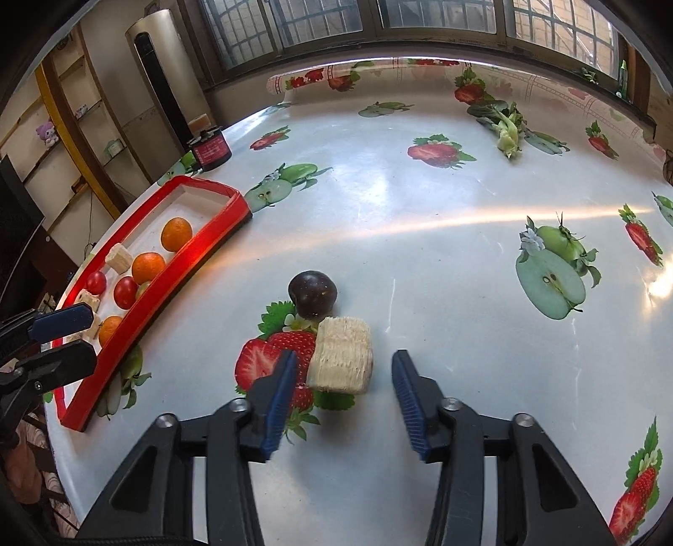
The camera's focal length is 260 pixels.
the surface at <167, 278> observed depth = 6.9 inches
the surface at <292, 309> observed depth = 6.3 inches
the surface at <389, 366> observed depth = 5.1 inches
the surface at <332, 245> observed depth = 7.3 inches
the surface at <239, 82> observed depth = 49.0 inches
